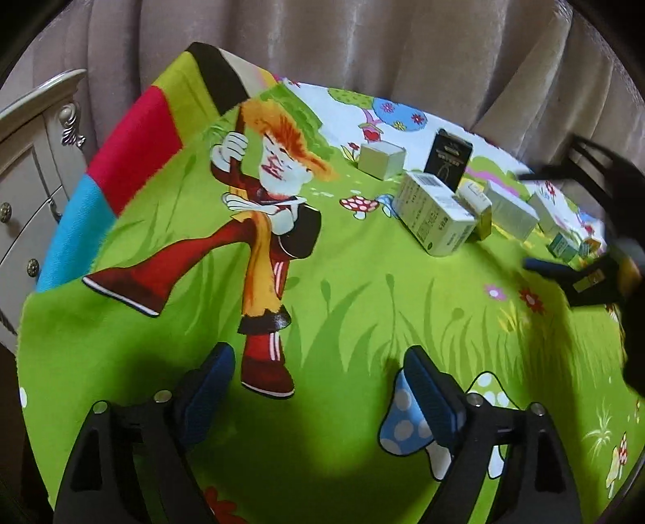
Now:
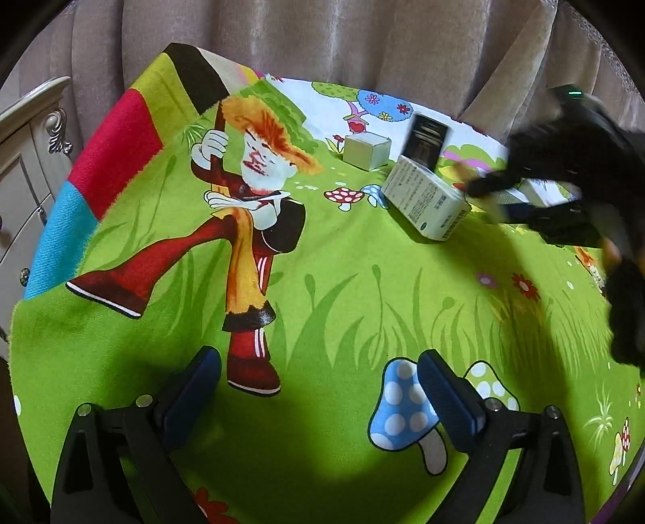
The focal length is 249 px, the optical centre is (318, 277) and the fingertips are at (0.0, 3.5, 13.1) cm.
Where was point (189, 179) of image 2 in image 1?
[208, 179]
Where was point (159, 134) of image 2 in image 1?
[179, 133]
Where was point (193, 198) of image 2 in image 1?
[212, 199]
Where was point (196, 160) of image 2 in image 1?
[215, 161]
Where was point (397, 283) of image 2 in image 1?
[409, 292]
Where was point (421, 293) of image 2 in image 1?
[433, 303]
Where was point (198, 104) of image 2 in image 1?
[219, 105]
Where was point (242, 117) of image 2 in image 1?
[261, 121]
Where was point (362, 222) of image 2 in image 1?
[376, 231]
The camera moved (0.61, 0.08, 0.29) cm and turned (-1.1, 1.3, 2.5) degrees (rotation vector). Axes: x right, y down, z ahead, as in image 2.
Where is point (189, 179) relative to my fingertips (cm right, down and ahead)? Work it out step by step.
In image 1: (208, 179)
Lens distortion: too large to triangulate
Depth by eye ≈ 14.2 cm
Right of the camera ≈ -8.7 cm
Down from the camera ≈ -6.7 cm
Offset = (right, down, depth) − fingertips = (-8.7, -6.7, 14.2) − (0.0, 3.5, 13.1) = (-8.7, -10.2, 1.1) cm
Would closing now pinch that exact spot? no
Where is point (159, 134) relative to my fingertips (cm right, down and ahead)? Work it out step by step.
In image 1: (179, 133)
Lens distortion: too large to triangulate
Depth by eye ≈ 11.3 cm
Right of the camera ≈ -10.1 cm
Down from the camera ≈ -9.0 cm
Offset = (right, down, depth) − fingertips = (-10.1, -9.0, 11.3) − (0.0, 3.5, 13.1) = (-10.1, -12.5, -1.8) cm
Would closing now pinch that exact spot? no
